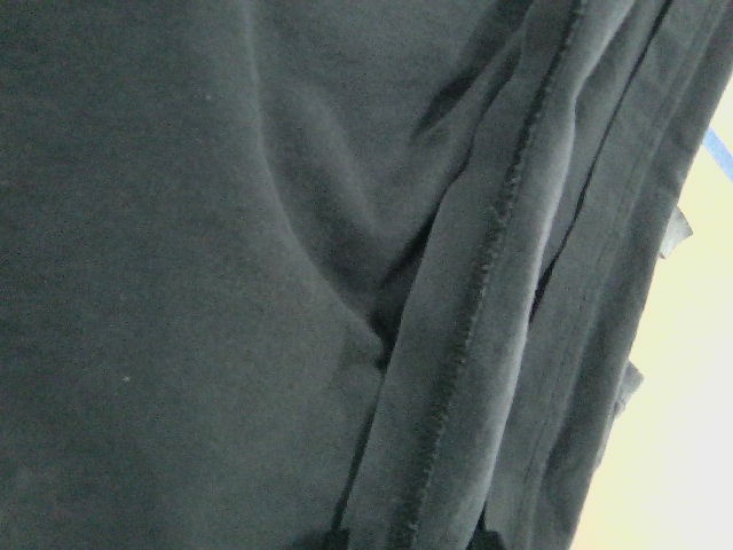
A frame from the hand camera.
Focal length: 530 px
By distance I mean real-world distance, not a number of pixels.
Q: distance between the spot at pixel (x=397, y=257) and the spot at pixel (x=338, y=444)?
58 mm
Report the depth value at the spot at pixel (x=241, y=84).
138 mm
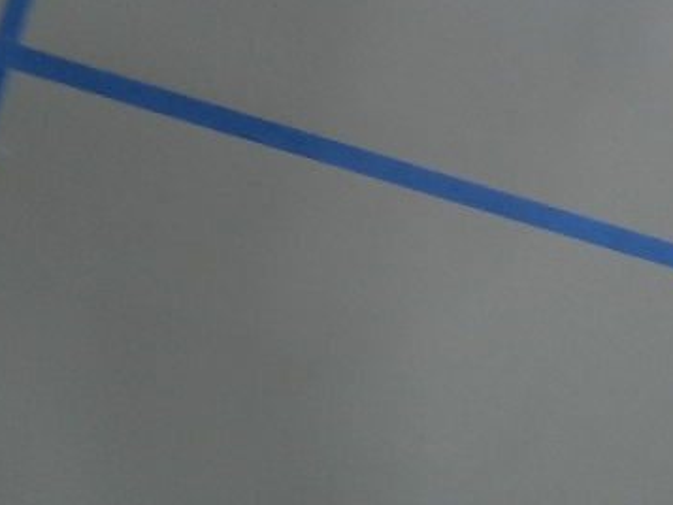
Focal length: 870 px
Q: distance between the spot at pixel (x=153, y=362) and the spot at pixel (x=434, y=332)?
112 mm
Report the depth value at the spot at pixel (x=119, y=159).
348 mm
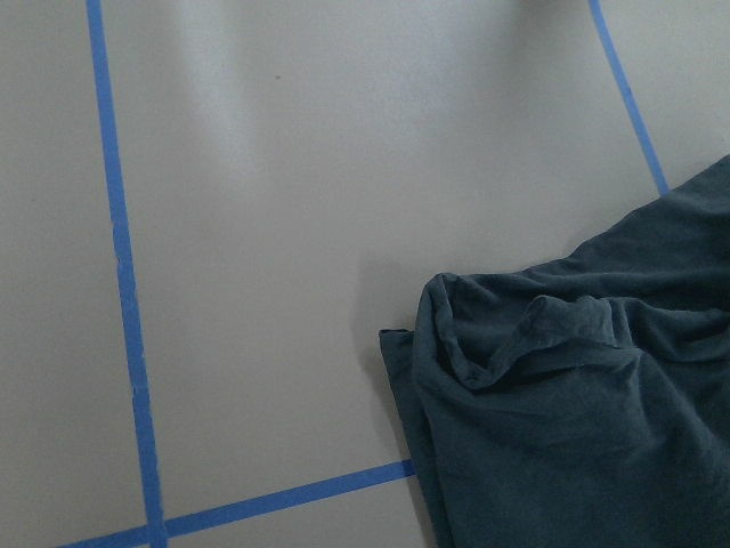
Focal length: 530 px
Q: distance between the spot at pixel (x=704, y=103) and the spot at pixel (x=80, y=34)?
498 mm
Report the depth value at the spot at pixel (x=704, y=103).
448 mm
